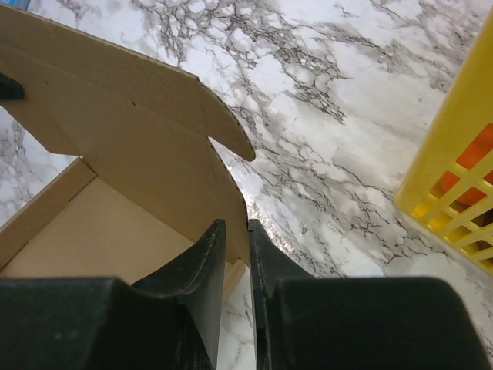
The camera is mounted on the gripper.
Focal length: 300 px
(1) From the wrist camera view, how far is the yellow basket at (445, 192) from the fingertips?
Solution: 137 millimetres
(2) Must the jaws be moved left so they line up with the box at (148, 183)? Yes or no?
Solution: yes
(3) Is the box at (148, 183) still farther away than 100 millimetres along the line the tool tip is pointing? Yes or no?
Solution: no
